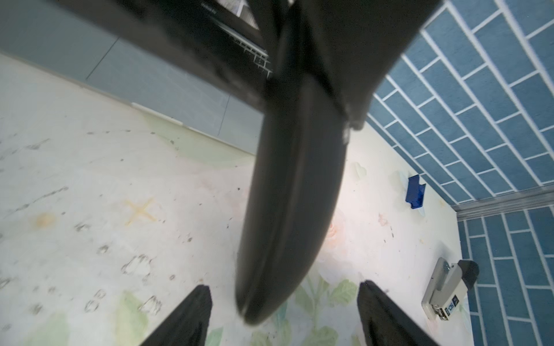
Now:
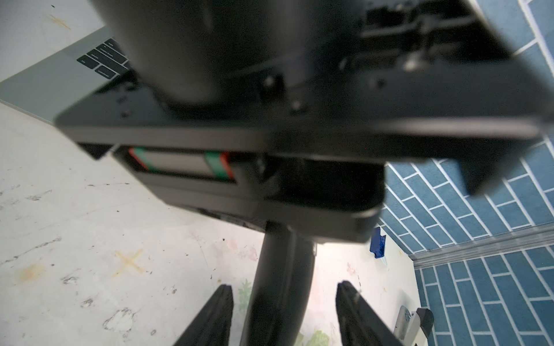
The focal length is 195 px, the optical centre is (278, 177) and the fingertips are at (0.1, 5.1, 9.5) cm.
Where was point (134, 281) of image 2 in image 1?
[147, 229]
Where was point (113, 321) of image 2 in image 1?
[131, 266]
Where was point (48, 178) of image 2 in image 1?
[45, 126]
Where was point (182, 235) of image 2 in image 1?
[193, 185]
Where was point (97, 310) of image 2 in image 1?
[114, 256]
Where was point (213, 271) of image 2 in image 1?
[230, 220]
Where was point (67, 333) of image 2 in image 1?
[87, 276]
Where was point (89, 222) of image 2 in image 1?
[94, 171]
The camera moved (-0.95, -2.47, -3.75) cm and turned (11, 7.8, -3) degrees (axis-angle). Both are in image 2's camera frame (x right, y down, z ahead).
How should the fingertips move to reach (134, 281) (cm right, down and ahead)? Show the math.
Match in image 1: (147, 229)
Lens distortion: small
With the camera's turn undone = (147, 229) rotated by (-11, -7.8, 3) degrees = (87, 272)
Parallax in x = 87 - 134 = -47 px
Pixels from centre = 87 - 278 = -191 px
Depth = (focal length * move right - pixels from centre * move ahead) / parallax = (195 * (-0.95) - (-191) * (-3.75)) / (-47) = (-185.25 - 716.25) / (-47) = -901.5 / (-47) = 19.2 cm
Right of the camera: about -14.3 cm
Down from the camera: about 9.5 cm
Offset = (right, down, depth) - fingertips = (-14.3, 9.5, 19.2) - (0.1, 5.1, 9.5) = (-14.4, 4.4, 9.7) cm
Between the fingers? no
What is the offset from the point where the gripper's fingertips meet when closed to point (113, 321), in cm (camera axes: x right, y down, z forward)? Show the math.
Match in image 1: (131, 266)
Lens distortion: small
With the camera's turn undone = (131, 266) rotated by (-11, -7.8, 3) degrees = (54, 322)
Parallax in x = 54 - 113 = -59 px
Pixels from centre = 54 - 278 = -224 px
Depth = (focal length * move right - pixels from centre * move ahead) / parallax = (195 * (-0.95) - (-224) * (-3.75)) / (-59) = (-185.25 - 840) / (-59) = -1025.25 / (-59) = 17.4 cm
Right of the camera: about -14.9 cm
Down from the camera: about 12.0 cm
Offset = (right, down, depth) - fingertips = (-14.9, 12.0, 17.4) - (0.1, 5.1, 9.5) = (-15.0, 6.9, 7.9) cm
Between the fingers? no
